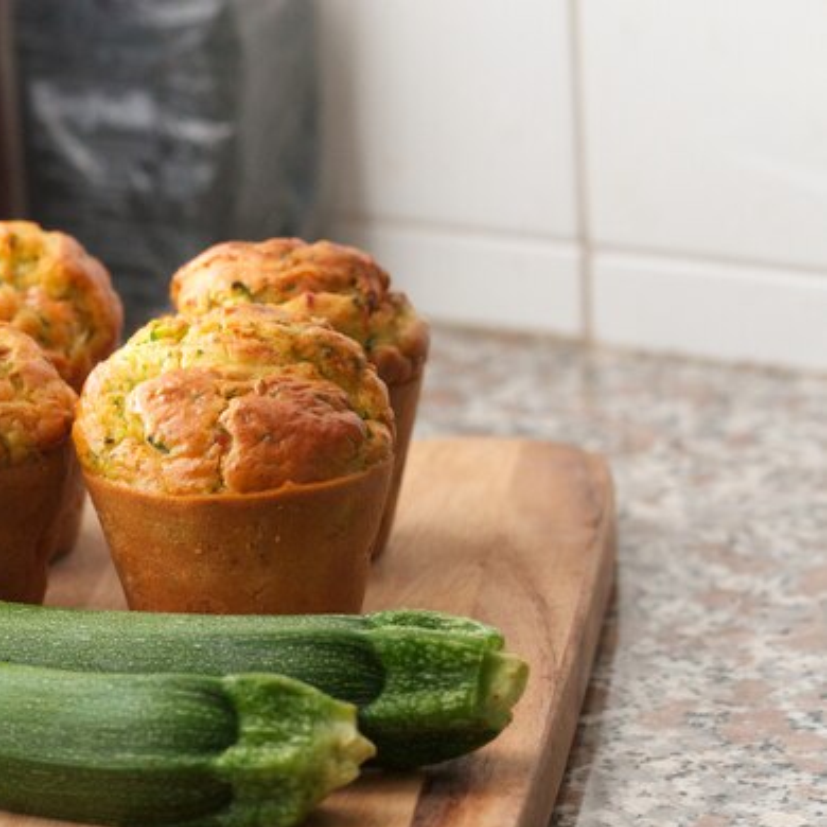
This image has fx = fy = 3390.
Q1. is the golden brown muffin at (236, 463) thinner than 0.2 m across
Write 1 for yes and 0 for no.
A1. 1

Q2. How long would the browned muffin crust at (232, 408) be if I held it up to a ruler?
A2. From one end to the other, the browned muffin crust at (232, 408) is roughly 0.07 m.

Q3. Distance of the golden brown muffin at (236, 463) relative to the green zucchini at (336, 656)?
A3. The green zucchini at (336, 656) and the golden brown muffin at (236, 463) sit about 0.05 m from each other.

